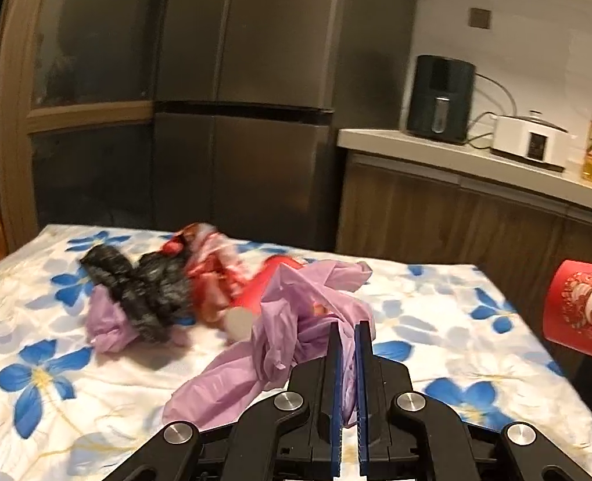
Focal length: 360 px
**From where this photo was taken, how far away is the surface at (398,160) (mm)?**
888

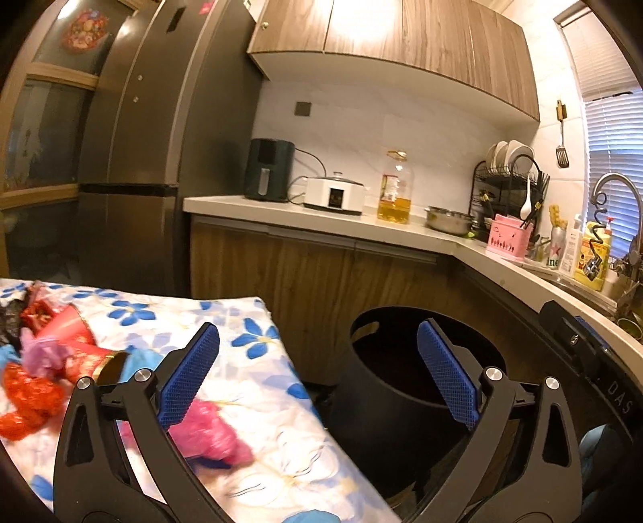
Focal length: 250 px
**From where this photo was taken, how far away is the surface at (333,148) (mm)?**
1239

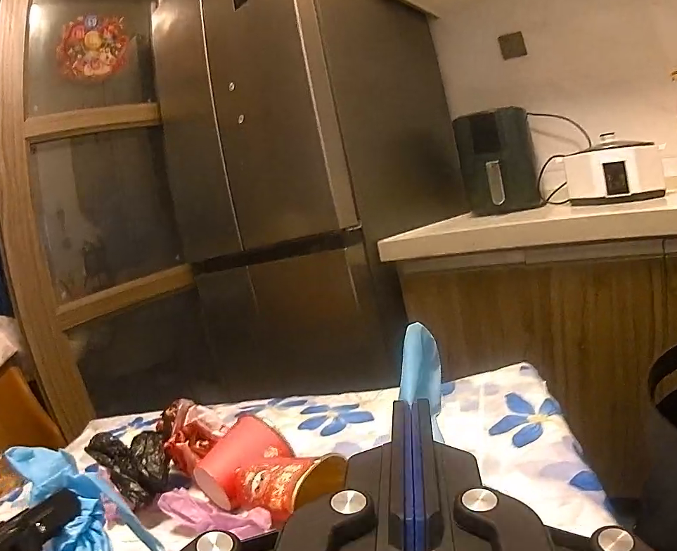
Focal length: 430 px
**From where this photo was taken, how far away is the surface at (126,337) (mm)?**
1310

